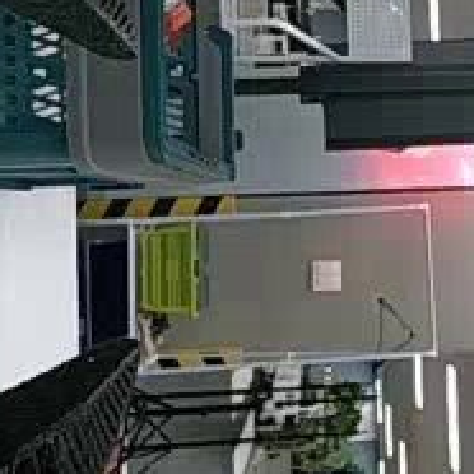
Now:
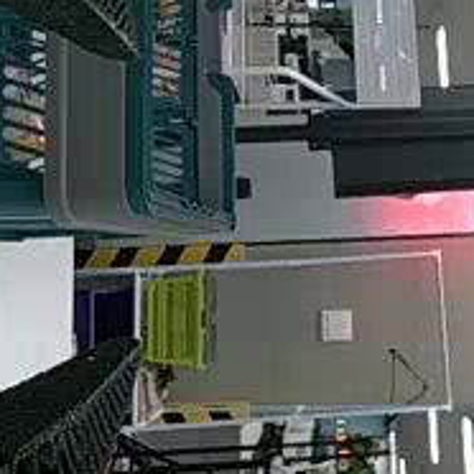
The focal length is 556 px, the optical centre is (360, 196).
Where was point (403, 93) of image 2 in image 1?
[395, 46]
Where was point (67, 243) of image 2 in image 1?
[69, 193]
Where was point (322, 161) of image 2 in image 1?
[313, 115]
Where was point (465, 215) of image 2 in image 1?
[454, 169]
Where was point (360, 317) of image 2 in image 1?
[350, 267]
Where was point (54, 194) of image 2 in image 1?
[77, 143]
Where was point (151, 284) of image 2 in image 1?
[144, 234]
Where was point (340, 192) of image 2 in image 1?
[330, 145]
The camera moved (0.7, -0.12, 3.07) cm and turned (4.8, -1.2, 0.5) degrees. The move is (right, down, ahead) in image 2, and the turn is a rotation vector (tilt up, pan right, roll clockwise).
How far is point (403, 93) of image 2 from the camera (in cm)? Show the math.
Same point in image 1: (395, 46)
Lens distortion: small
Without the rotation = (395, 46) rotated by (-4.8, 1.2, -0.5) degrees = (405, 94)
Parallax in x = 405 - 403 = 2 px, too small to triangulate
Depth ≈ 169.5 cm
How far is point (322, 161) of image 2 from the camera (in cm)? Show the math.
Same point in image 1: (313, 115)
Lens distortion: small
Without the rotation = (313, 115) rotated by (-4.8, 1.2, -0.5) degrees = (325, 163)
Parallax in x = 325 - 322 = 3 px, too small to triangulate
Depth ≈ 237.9 cm
